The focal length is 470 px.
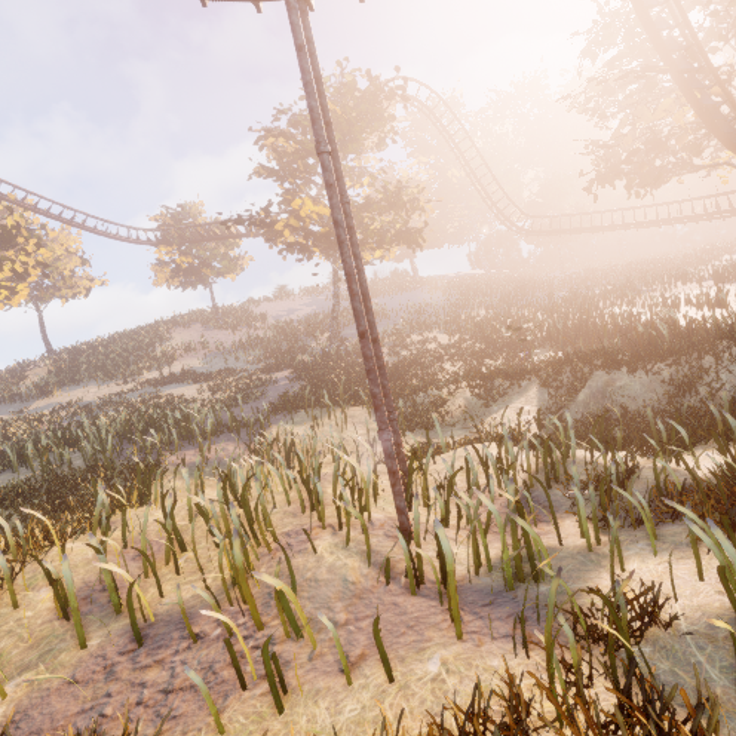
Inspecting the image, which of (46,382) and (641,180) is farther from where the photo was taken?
(46,382)

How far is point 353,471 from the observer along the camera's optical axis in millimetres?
8565

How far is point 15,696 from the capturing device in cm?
529

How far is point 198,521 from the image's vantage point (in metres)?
9.15

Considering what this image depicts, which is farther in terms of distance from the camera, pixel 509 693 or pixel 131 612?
pixel 131 612

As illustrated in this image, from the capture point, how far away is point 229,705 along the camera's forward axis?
14.7 feet

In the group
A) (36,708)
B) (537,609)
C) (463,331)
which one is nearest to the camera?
(537,609)

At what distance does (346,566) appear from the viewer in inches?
233

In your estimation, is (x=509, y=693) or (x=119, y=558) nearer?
(x=509, y=693)

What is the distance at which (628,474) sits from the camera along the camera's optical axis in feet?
23.9

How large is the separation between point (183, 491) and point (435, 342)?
59.5 feet

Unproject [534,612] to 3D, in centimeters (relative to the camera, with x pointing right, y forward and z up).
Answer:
(167, 462, -241)

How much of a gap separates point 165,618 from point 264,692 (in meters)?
2.09

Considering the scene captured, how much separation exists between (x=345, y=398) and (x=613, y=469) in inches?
450

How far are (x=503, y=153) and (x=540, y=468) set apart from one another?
210 feet

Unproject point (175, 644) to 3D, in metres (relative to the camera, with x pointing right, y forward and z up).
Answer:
(-2.06, 5.47, -3.02)

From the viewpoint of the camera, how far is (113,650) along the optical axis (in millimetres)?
5626

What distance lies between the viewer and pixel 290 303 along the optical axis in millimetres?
60764

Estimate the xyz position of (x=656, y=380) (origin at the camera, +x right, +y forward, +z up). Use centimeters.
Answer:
(783, 1217, -34)

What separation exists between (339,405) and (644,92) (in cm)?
2117

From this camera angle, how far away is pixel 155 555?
26.7 feet

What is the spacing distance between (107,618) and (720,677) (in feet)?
21.7

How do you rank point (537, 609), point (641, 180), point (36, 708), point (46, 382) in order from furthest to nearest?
point (46, 382) > point (641, 180) > point (36, 708) > point (537, 609)
